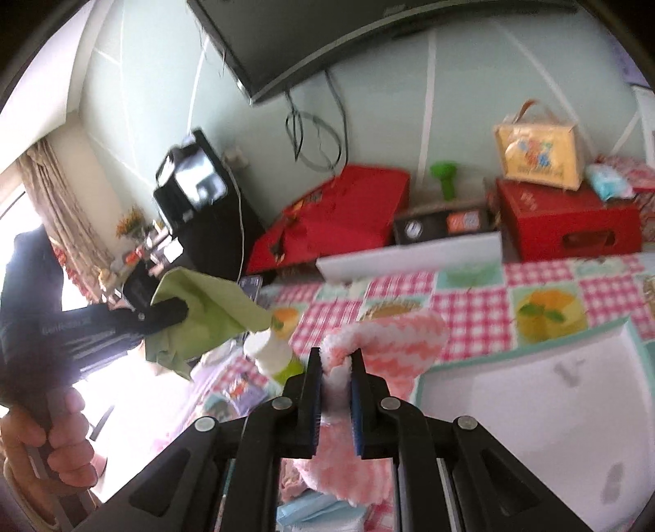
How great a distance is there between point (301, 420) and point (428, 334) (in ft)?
0.316

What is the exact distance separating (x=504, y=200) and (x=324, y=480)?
59.4cm

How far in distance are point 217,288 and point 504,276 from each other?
38.3 centimetres

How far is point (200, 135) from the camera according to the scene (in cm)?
67.1

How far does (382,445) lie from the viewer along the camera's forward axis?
0.065 m

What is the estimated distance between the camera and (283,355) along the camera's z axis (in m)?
0.331

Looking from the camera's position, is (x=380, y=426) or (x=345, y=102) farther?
(x=345, y=102)

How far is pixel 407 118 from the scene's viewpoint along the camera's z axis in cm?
53.3

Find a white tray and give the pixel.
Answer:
[545,405]

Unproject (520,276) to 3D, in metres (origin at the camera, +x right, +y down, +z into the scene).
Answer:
(0.287, -0.019, 0.304)

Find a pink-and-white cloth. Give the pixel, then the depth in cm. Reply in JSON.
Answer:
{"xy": [393, 340], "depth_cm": 12.9}

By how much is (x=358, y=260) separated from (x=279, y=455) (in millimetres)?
482

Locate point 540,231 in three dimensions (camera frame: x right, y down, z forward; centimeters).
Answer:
(37.8, -10.4, 33.1)

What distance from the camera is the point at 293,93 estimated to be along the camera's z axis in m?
0.588

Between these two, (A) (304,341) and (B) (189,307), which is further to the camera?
(A) (304,341)

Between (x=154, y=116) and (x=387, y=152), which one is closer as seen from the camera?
(x=387, y=152)

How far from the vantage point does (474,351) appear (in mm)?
267

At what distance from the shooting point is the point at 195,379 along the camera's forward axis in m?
0.485

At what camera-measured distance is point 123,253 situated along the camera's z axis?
149.8 centimetres
